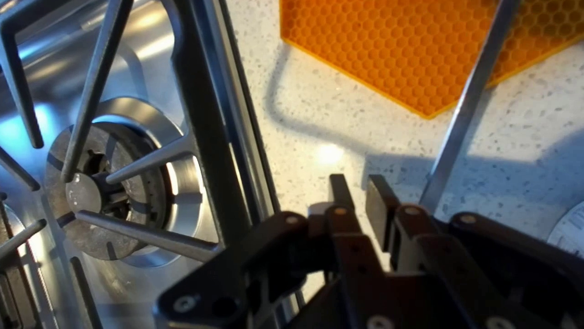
Operator: Can you measure the mat seen at column 378, row 46 to the spot at column 119, row 92 in millimeters? Leave out the unit.
Robot: 223
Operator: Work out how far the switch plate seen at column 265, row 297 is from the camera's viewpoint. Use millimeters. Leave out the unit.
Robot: not in view
Operator: How far away does the spot at column 70, row 304 sit from the point where this was shot in millimeters? Leave out the unit.
Robot: 332
